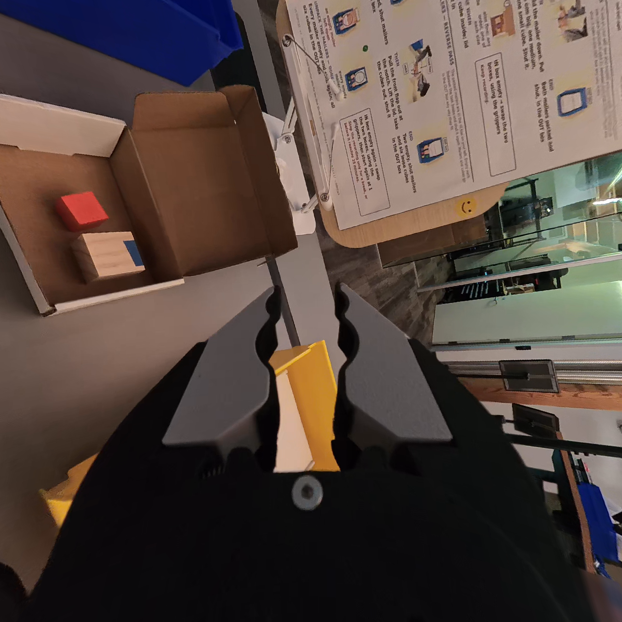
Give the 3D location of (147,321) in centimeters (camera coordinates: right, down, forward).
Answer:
(-18.2, 1.2, 29.1)

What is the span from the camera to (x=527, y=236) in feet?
15.334

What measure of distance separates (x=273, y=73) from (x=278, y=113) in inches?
3.29

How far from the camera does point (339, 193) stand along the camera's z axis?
0.360 metres

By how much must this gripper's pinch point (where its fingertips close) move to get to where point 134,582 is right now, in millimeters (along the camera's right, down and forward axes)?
(-25, 55, -113)

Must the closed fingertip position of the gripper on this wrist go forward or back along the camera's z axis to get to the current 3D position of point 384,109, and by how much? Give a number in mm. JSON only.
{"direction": "forward", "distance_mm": 176}

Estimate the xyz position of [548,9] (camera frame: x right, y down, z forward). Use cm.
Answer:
(25.4, -32.3, 28.0)

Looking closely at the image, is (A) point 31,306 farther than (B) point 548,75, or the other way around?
(B) point 548,75

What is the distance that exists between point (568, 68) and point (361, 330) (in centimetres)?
42.3

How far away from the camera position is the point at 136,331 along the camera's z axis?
282mm

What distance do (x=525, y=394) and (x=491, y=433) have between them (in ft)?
9.904

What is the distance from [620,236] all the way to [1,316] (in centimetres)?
579.2

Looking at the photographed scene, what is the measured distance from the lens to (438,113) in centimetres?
31.6

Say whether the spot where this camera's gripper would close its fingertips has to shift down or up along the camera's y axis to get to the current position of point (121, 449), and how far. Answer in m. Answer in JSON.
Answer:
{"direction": "down", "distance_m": 0.046}

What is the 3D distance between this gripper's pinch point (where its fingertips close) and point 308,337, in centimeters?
36.9

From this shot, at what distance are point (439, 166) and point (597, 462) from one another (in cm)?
578.7

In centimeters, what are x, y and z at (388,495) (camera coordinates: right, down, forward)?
(1.5, 3.5, 5.0)

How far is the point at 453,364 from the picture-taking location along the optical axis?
4.316 meters

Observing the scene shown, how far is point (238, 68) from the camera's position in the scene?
17.70 inches

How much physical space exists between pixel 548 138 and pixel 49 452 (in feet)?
1.949

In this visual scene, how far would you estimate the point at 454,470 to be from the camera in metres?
0.057

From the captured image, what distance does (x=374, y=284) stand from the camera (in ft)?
8.579

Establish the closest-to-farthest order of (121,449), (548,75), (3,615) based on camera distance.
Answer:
(121,449) → (3,615) → (548,75)

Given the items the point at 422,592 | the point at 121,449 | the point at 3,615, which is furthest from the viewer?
the point at 3,615

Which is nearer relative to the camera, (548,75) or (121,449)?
(121,449)

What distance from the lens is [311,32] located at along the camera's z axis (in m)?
0.326

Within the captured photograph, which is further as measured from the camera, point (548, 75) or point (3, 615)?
point (548, 75)
